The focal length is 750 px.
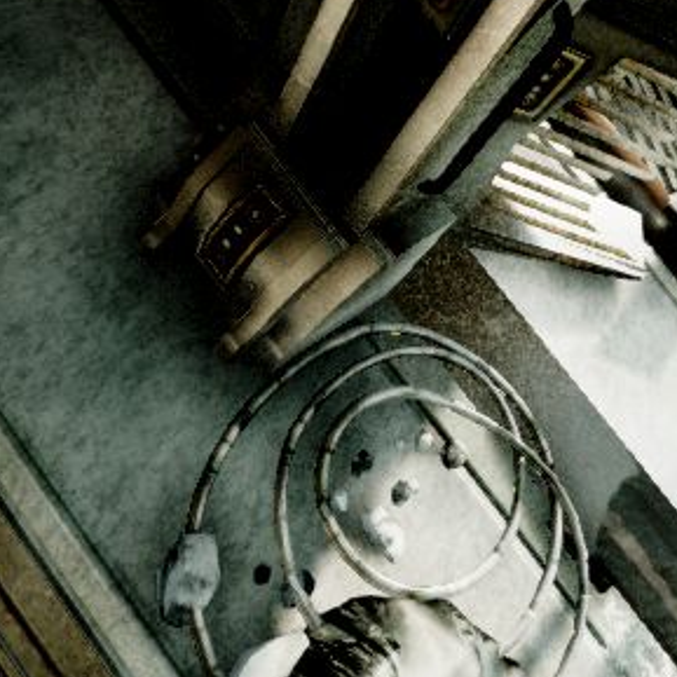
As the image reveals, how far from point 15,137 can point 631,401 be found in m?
1.68

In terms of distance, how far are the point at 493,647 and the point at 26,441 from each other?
3.27 feet

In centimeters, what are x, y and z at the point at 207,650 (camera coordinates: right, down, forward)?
(-22, 55, 153)

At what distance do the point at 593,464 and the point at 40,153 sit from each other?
1.53 m

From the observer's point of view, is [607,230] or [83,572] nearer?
[83,572]

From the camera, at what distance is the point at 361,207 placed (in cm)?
143

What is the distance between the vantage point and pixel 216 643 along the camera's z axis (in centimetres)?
156

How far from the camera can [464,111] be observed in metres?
1.16

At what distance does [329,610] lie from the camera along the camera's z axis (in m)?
1.64

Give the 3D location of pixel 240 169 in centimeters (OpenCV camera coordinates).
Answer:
(-19, -34, 152)

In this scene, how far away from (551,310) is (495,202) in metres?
0.35

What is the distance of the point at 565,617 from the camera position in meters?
1.78

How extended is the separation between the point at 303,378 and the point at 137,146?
685mm

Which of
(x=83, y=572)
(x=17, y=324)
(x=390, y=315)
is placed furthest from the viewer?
(x=390, y=315)

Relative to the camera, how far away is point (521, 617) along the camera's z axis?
174 cm

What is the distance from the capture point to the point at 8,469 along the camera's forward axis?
5.12 ft

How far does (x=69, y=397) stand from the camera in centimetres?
163

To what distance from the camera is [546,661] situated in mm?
1731

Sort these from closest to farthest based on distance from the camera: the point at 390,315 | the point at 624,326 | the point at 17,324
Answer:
the point at 17,324
the point at 390,315
the point at 624,326

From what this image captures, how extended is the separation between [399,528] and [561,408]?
0.57 m

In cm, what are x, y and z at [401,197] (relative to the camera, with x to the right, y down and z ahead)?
(13, -27, 142)

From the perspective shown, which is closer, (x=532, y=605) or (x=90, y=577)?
(x=90, y=577)

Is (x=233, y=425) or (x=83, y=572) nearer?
(x=83, y=572)
